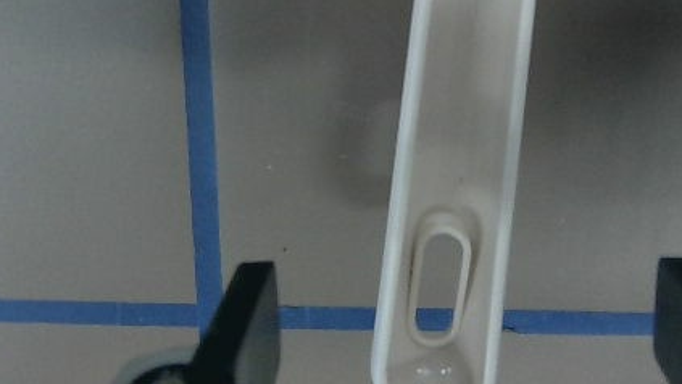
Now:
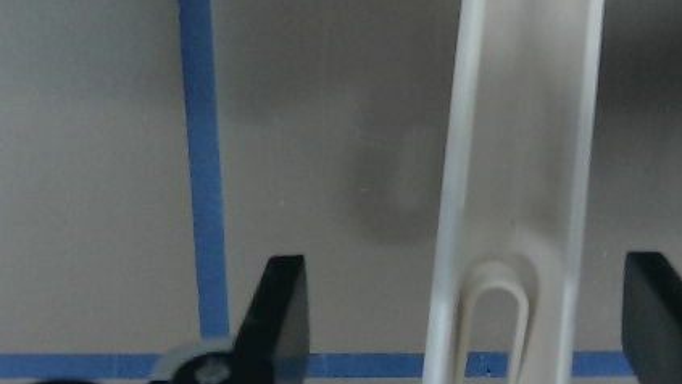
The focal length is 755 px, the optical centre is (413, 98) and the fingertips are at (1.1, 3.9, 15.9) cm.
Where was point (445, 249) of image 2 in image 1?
[397, 199]
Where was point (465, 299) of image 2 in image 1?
[416, 244]
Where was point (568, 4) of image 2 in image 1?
out of view
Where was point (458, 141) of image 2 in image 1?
[409, 107]
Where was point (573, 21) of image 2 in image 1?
[510, 4]
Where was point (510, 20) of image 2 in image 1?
[458, 2]
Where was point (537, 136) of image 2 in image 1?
[480, 102]
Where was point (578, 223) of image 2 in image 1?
[511, 175]
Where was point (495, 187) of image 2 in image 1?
[442, 146]
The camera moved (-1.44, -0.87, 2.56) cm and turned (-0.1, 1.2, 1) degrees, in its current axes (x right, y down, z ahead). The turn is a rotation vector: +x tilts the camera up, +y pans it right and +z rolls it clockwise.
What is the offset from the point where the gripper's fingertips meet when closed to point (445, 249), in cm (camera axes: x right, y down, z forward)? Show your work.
Same point in image 1: (397, 199)
Lens distortion: small
Without the rotation = (397, 199) rotated by (0.1, -1.2, -1) degrees = (383, 198)
Disparity in x = 383 - 445 = -62 px
Pixels from centre = 383 - 413 = -30 px
Depth = (focal length * move right - pixels from centre * move ahead) / disparity = (755 * (-1.44) - (-30) * 2.56) / (-62) = (-1087.2 - (-76.8)) / (-62) = -1010.4 / (-62) = 16.3 cm
Right of the camera = (x - centre x) * depth / focal length = (445 - 413) * 16.3 / 755 = 0.7 cm
Down from the camera = (y - centre y) * depth / focal length = (249 - 98) * 16.3 / 755 = 3.3 cm
From the fingertips = (right, down, depth) - fingertips = (0.7, 3.3, 16.3) - (1.1, 3.9, 15.9) = (-0.4, -0.6, 0.4) cm
Between the fingers? yes
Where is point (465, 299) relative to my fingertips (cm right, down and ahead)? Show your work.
Same point in image 1: (416, 244)
Lens distortion: small
Without the rotation = (416, 244) rotated by (0.1, -1.2, -1) degrees = (403, 243)
Disparity in x = 403 - 465 = -62 px
Pixels from centre = 403 - 413 = -10 px
Depth = (focal length * move right - pixels from centre * move ahead) / disparity = (755 * (-1.44) - (-10) * 2.56) / (-62) = (-1087.2 - (-25.6)) / (-62) = -1061.6 / (-62) = 17.1 cm
Right of the camera = (x - centre x) * depth / focal length = (465 - 413) * 17.1 / 755 = 1.2 cm
Down from the camera = (y - centre y) * depth / focal length = (299 - 98) * 17.1 / 755 = 4.6 cm
From the fingertips = (right, down, depth) - fingertips = (1.2, 4.6, 17.1) - (1.1, 3.9, 15.9) = (0.1, 0.7, 1.2) cm
Between the fingers? maybe
